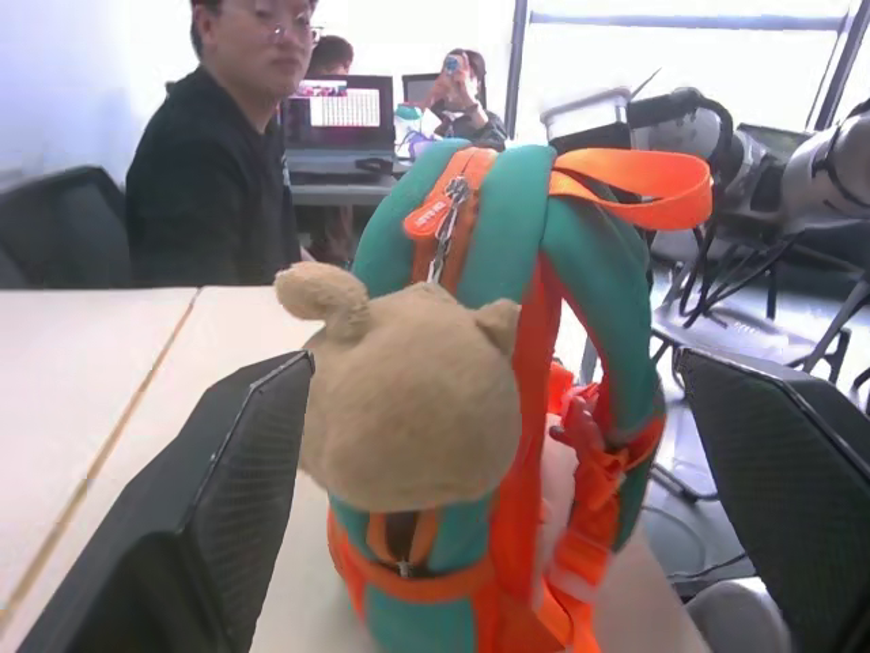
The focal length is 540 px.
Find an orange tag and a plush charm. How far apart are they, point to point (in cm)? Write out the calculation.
Orange tag: pixel (424, 221), depth ≈ 20.9 cm
Plush charm: pixel (442, 400), depth ≈ 14.3 cm
Gap across the image ≈ 6.1 cm
Depth gap = 20.9 − 14.3 = 6.6 cm
Total distance = √(gap across the image² + depth gap²) = √(6.1² + 6.6²) = 9.0 cm
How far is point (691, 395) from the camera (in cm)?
10.0
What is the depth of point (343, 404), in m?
0.14
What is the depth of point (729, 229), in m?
0.42
